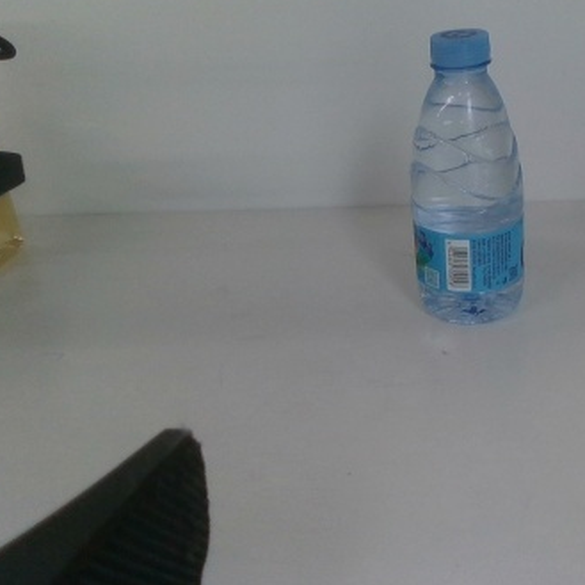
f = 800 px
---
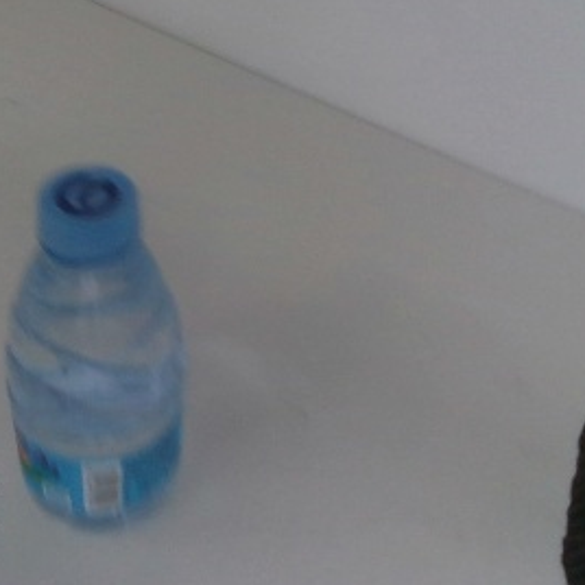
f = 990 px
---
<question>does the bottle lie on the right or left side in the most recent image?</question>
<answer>left</answer>
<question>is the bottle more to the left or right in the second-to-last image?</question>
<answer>right</answer>
